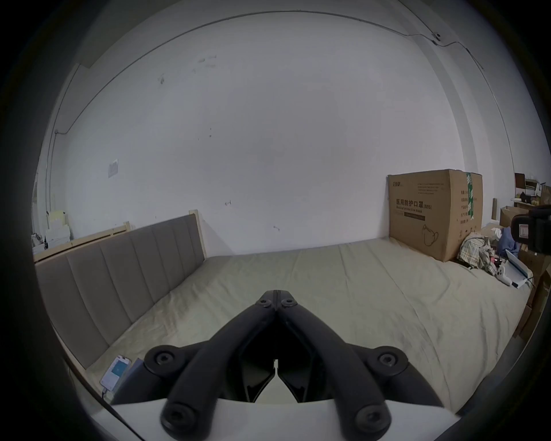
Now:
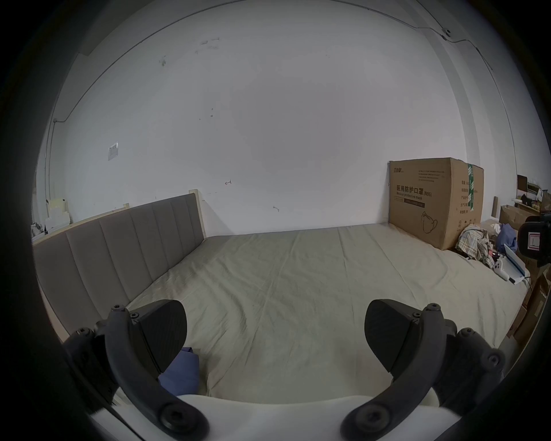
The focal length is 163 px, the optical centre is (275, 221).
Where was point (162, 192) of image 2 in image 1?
[162, 211]
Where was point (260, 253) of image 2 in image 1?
[261, 275]
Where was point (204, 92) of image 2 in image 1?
[202, 110]
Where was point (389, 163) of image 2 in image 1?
[388, 177]
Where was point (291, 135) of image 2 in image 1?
[289, 154]
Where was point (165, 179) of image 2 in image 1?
[165, 198]
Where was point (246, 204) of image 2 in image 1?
[247, 224]
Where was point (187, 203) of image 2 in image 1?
[187, 224]
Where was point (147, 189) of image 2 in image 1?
[147, 207]
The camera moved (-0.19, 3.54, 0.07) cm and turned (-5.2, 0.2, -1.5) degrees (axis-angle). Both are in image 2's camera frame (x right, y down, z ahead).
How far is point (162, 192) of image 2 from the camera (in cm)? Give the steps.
In image 1: (162, 211)
Lens distortion: too large to triangulate
Depth by eye ≈ 118.6 cm
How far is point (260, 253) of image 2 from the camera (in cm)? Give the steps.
In image 1: (261, 275)
Lens distortion: small
With the camera's turn undone = (261, 275) rotated by (5.2, -0.2, 1.5) degrees = (260, 259)
Disparity in y = 259 - 253 = 6 px, too small to triangulate
Depth by eye ≈ 85.6 cm
